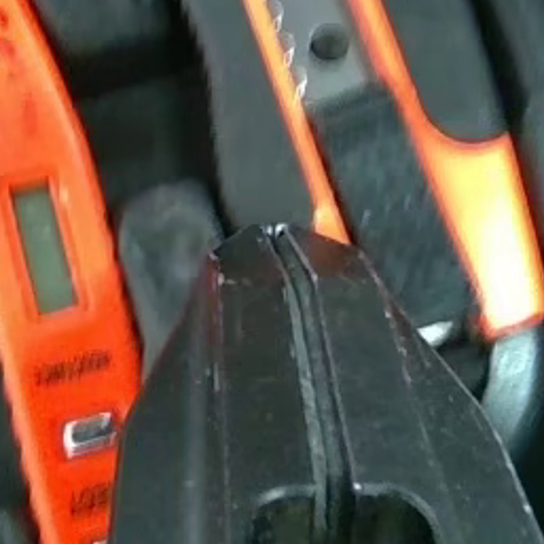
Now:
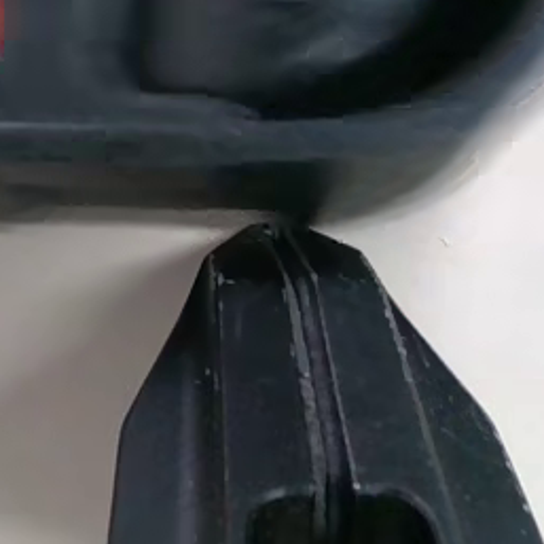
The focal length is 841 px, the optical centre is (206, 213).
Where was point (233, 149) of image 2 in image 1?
out of view
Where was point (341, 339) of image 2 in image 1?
on the gripper
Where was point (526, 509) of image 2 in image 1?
on the gripper
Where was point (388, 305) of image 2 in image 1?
on the gripper
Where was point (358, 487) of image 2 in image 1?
on the gripper
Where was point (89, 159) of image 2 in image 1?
out of view
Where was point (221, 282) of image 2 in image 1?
on the gripper
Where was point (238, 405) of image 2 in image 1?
on the gripper
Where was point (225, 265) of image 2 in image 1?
on the gripper
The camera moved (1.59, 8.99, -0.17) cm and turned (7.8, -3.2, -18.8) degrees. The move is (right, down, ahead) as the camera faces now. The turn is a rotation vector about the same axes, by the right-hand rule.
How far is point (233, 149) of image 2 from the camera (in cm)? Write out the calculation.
Same point in image 1: out of view, so can't triangulate
Depth ≈ 7.0 cm
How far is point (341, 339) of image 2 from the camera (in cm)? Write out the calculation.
Same point in image 1: it moves with the camera, so can't triangulate
Depth ≈ 7.0 cm
